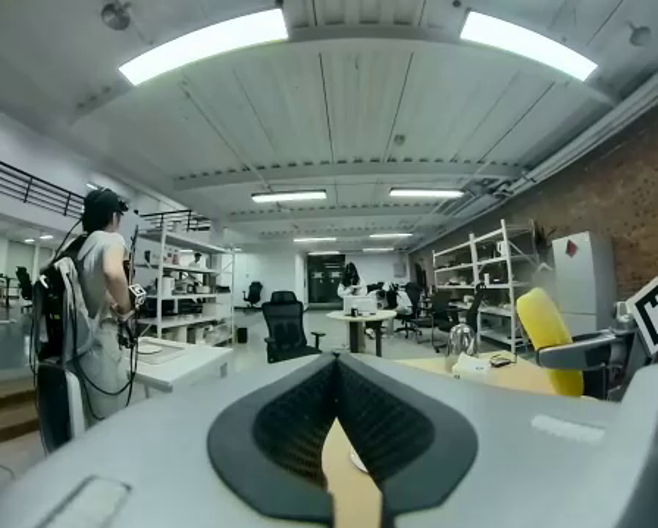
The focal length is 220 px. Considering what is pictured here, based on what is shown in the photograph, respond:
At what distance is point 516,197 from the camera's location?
10.080 feet

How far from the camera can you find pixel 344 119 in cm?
208.6

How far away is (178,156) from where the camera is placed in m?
2.51

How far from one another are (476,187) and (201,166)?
4538 millimetres

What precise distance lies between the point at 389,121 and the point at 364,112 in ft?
1.04

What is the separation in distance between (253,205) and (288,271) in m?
1.83

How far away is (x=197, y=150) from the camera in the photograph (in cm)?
243.4

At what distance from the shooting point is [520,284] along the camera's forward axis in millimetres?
2688

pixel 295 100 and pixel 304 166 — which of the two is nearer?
pixel 295 100

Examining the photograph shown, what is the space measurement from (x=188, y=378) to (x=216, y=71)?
7.209 feet

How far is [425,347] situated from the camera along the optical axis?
3.58m

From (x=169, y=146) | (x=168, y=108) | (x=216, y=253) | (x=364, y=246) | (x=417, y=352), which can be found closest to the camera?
(x=168, y=108)

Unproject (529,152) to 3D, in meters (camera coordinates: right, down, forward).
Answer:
(2.921, -1.575, 2.310)

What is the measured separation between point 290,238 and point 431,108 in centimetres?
414.8

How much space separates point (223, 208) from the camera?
4.53 m

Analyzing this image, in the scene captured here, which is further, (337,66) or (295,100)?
(295,100)

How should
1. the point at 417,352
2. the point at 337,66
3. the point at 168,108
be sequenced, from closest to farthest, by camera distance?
the point at 337,66, the point at 168,108, the point at 417,352

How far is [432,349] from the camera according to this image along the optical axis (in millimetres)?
3453

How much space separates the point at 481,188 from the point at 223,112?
404.4cm

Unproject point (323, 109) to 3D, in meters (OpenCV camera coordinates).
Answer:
(-0.056, -1.547, 1.929)

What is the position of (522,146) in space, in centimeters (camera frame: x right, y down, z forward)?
(268.3, -158.6, 222.6)

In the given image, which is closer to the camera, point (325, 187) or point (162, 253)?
point (162, 253)

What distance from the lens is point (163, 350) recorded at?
3.699ft
